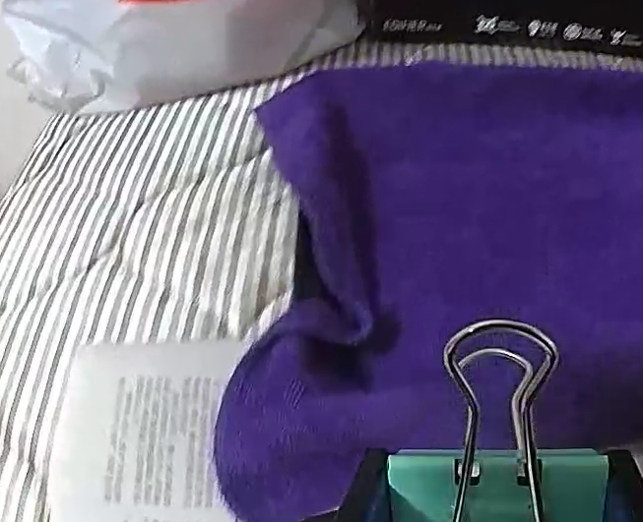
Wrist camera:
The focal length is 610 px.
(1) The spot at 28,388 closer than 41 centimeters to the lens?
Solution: Yes
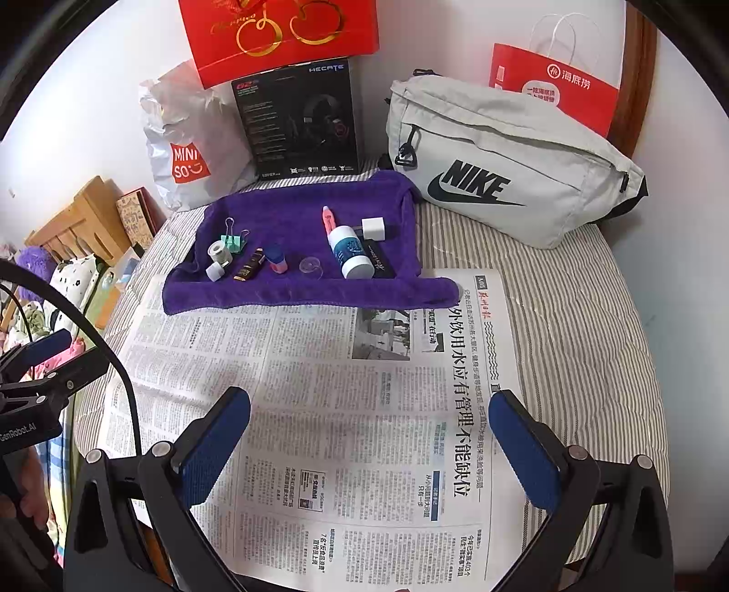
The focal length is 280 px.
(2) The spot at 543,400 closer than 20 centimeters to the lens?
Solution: No
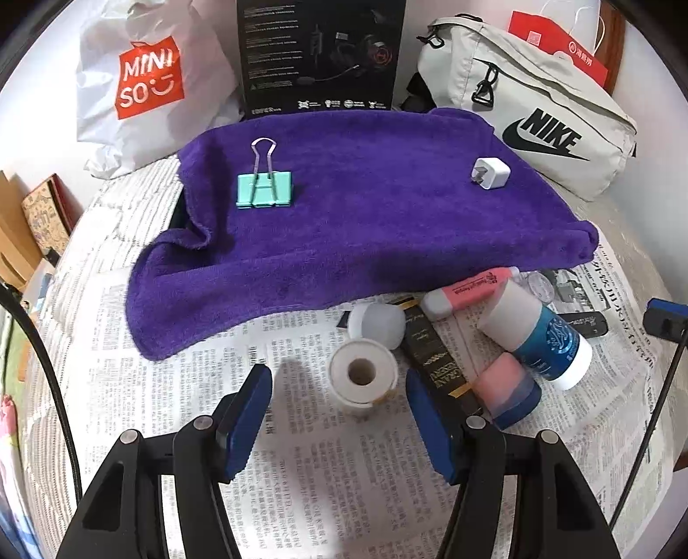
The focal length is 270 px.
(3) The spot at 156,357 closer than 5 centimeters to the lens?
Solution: No
